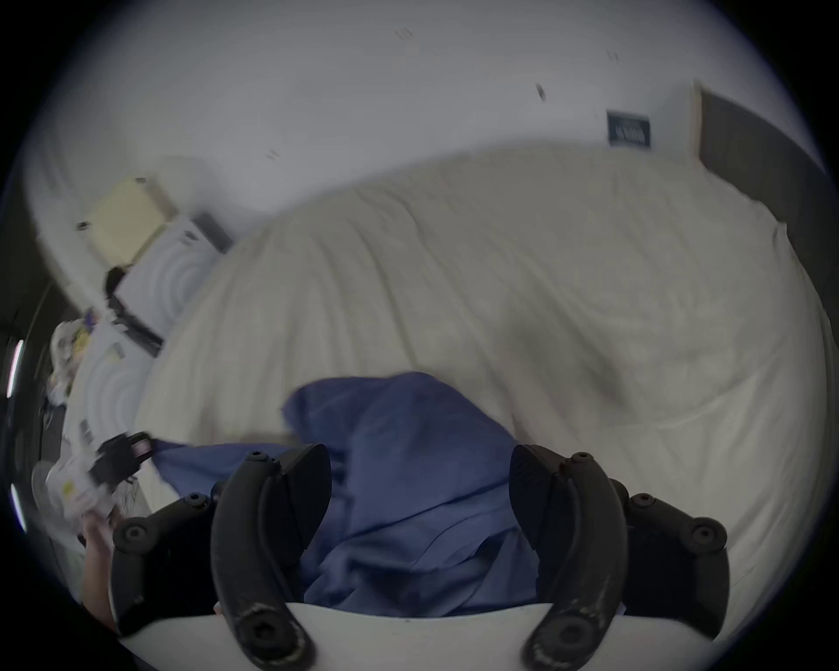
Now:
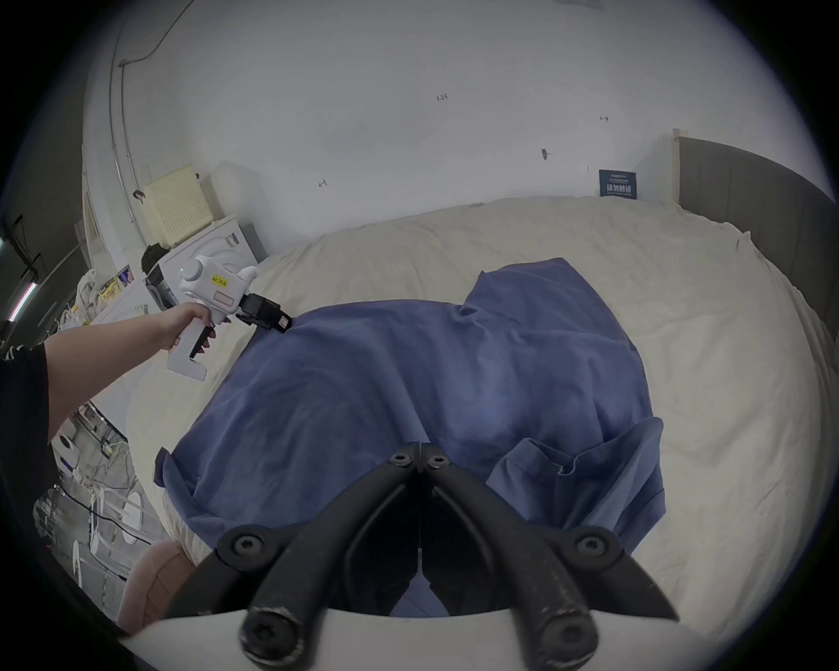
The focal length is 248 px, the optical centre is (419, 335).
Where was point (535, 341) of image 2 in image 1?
hidden
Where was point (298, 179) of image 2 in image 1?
[243, 155]
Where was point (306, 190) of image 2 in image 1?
[254, 165]
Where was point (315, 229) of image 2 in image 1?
[274, 205]
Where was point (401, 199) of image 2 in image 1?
[366, 156]
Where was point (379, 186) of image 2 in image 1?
[336, 146]
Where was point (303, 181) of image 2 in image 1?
[250, 155]
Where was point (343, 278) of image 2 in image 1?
[298, 295]
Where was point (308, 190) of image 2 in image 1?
[257, 165]
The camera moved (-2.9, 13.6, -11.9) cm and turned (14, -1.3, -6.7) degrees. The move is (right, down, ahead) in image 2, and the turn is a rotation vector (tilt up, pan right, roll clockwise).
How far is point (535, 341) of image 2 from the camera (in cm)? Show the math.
Same point in image 1: hidden, so can't triangulate
Estimated depth ~ 22.0 cm
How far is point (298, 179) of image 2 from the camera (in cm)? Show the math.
Same point in image 1: (243, 155)
Lens distortion: too large to triangulate
Estimated depth ~ 98.9 cm
